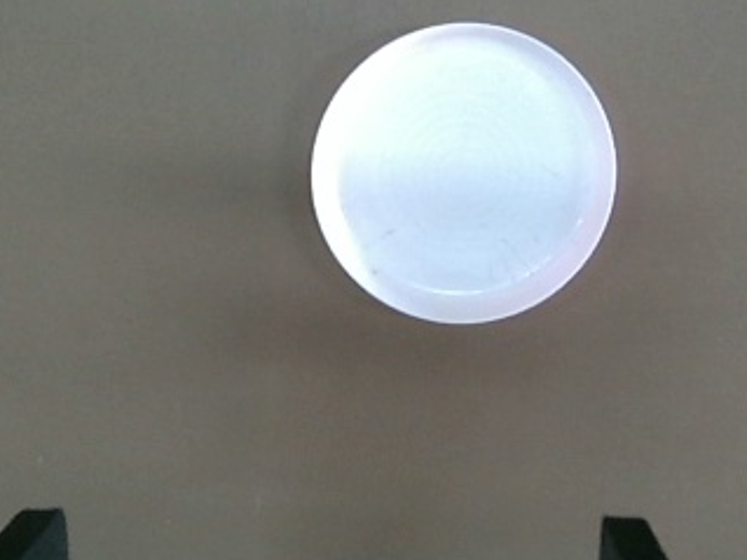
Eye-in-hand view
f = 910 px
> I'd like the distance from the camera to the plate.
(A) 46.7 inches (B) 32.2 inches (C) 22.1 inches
(C)
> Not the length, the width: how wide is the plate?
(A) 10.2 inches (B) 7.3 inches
(B)
